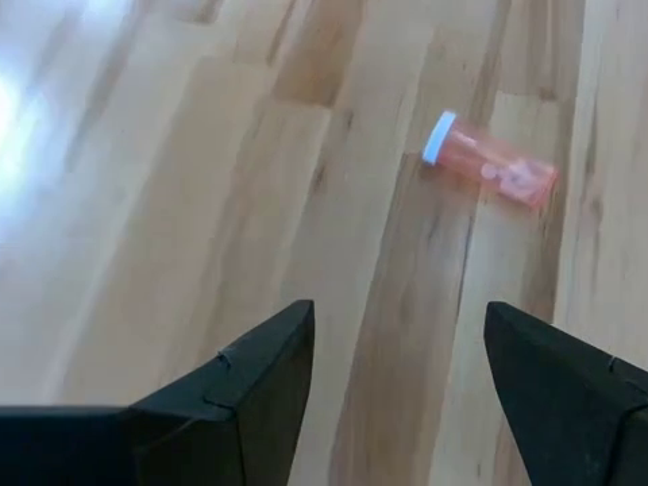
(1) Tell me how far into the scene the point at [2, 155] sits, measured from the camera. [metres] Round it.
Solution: around 0.27 metres
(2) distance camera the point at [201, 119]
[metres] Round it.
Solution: around 0.26 metres
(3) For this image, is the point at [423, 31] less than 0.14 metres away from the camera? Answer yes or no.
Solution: no
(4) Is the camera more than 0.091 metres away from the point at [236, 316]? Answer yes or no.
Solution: yes
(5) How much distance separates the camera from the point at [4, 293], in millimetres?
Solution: around 235 millimetres
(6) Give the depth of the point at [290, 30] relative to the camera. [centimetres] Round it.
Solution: around 27 centimetres
